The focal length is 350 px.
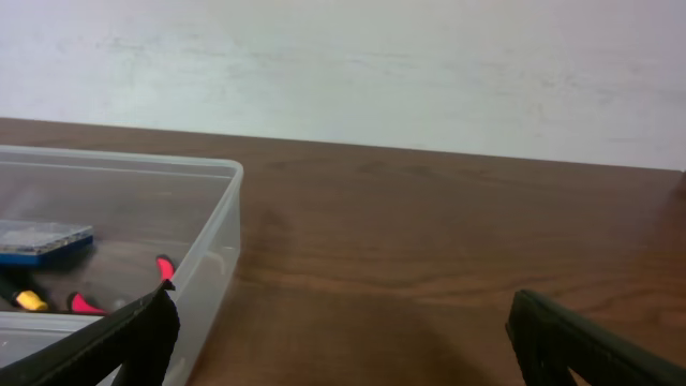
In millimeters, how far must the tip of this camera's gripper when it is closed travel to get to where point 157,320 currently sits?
46

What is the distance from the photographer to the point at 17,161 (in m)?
0.32

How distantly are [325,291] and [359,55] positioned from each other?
36.6 centimetres

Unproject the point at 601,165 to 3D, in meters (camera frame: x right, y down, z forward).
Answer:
(0.455, -0.045, 0.598)

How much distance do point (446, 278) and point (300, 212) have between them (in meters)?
0.19

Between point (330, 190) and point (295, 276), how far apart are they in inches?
6.62

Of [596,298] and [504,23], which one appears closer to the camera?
[596,298]

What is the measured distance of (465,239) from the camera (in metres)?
0.40

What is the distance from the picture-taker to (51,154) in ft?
1.03

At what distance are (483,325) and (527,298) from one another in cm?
24.2

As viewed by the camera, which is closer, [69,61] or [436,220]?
[436,220]

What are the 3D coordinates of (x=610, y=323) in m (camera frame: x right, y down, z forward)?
(0.242, 0.118, 0.308)

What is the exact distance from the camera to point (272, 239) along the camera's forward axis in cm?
38.7

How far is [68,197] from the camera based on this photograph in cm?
33.9

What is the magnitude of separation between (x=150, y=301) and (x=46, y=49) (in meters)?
0.70

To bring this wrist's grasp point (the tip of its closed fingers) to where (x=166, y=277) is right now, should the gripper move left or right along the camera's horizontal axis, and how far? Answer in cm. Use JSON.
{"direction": "left", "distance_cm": 15.5}

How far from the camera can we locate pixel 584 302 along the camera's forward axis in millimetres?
328

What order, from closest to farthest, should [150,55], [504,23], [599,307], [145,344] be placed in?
[145,344]
[599,307]
[504,23]
[150,55]

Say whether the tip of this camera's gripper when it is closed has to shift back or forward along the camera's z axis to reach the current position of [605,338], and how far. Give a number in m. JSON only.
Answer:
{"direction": "back", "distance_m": 0.026}

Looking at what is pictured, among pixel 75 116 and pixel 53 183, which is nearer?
pixel 53 183

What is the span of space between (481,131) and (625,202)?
0.23 metres

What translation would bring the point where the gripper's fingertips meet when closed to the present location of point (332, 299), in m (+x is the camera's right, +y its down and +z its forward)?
(-0.006, 0.064, 0.222)

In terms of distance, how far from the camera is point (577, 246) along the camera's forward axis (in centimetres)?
40.3

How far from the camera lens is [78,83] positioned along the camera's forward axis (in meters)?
0.59

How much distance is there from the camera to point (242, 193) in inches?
18.34

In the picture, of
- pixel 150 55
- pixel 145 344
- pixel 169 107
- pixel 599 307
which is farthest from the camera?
pixel 169 107

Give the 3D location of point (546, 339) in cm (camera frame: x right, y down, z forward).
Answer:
(4.7, 3.4, 7.9)
